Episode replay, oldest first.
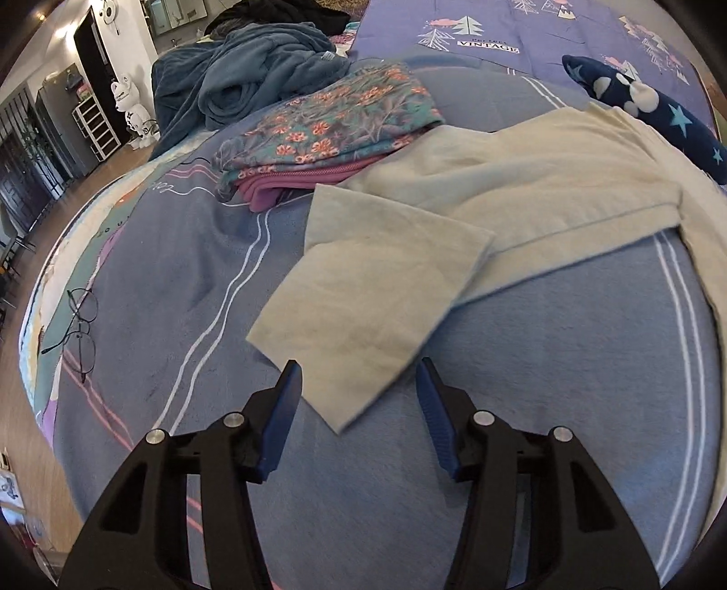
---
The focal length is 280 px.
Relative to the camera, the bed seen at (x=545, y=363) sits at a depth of 3 in.
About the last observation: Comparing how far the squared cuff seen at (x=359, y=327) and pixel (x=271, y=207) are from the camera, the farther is pixel (x=271, y=207).
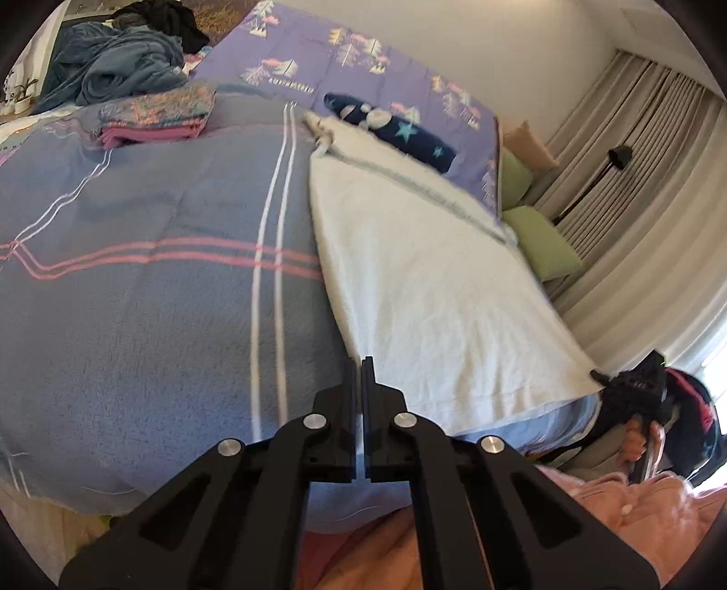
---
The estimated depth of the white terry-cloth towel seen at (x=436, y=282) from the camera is 10 in.
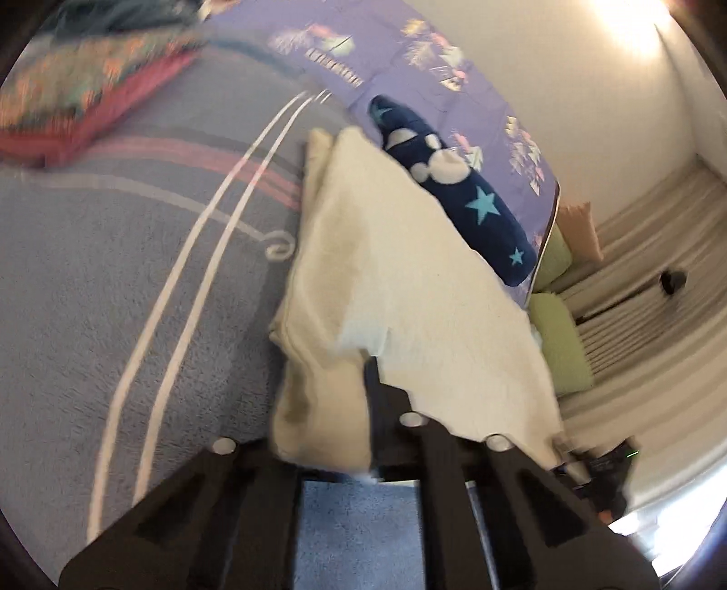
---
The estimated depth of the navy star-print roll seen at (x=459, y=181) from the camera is 14 in.
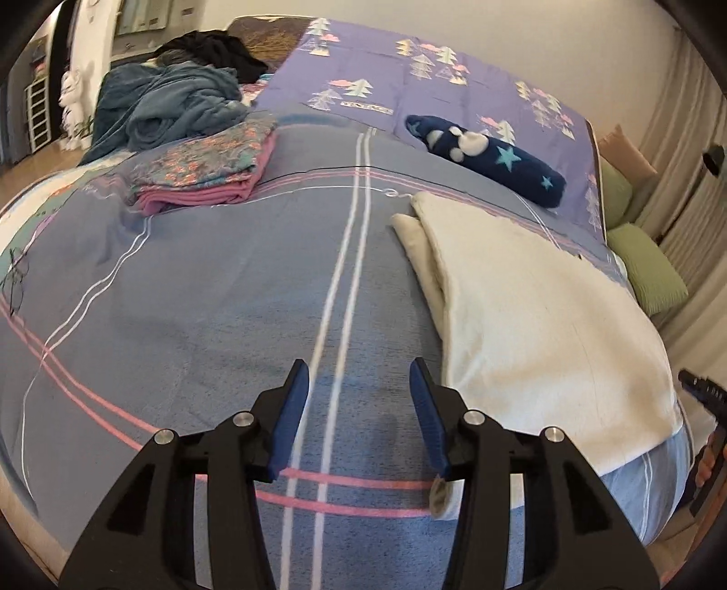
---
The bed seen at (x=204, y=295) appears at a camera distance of 7 in.
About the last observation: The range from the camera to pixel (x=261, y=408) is 3 in.
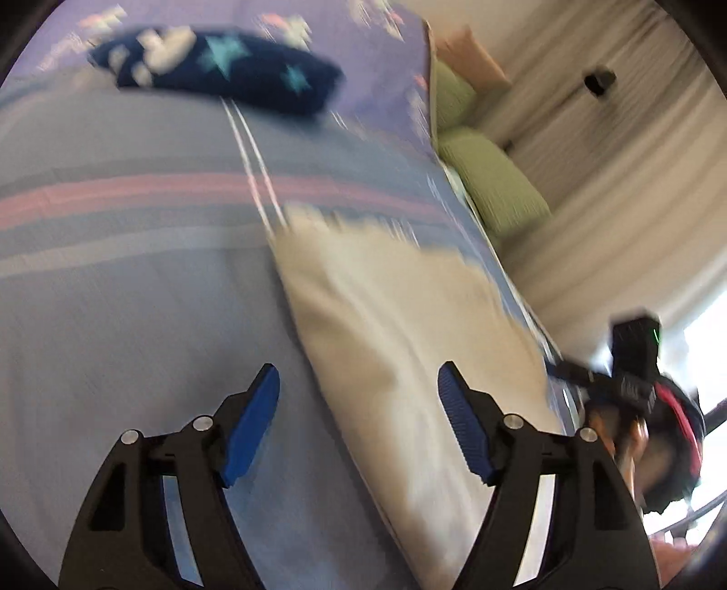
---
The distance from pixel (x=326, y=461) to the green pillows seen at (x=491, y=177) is 45 in.
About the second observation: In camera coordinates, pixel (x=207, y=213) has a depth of 7 in.
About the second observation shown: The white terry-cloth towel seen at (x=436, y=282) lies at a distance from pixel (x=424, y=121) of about 46 in.
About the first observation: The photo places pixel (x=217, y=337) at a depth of 8 in.
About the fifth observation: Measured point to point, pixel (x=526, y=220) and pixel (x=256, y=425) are 44 in apart.
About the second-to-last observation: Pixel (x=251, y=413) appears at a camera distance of 3 in.
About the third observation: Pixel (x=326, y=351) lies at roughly 4 in from the camera.
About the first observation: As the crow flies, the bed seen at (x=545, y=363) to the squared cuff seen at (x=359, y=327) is 3 in.
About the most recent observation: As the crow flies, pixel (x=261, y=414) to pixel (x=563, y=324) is 51 in.
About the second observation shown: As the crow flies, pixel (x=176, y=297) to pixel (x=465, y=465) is 6 in.
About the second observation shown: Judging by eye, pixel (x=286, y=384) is 5 in from the camera.
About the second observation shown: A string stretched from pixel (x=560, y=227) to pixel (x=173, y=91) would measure 73 in.
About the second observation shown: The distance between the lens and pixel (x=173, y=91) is 15 in.
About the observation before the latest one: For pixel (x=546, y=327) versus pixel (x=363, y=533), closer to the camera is pixel (x=363, y=533).
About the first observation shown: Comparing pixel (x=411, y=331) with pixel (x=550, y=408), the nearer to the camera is pixel (x=550, y=408).
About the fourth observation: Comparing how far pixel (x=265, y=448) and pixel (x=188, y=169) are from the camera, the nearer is pixel (x=265, y=448).
